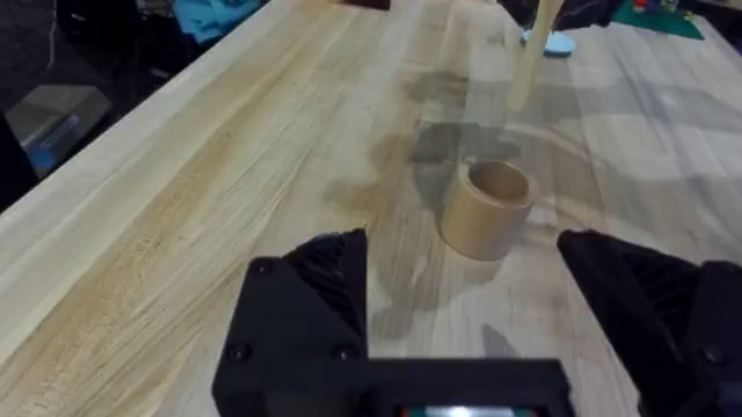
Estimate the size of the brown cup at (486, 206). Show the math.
Physical size ≈ 7.5 cm
Edges: (467, 255), (504, 162)
Size in the image = √((504 − 467)² + (255 − 162)²) = 100 px
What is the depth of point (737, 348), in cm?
10.5
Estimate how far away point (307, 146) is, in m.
0.399
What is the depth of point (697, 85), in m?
0.604
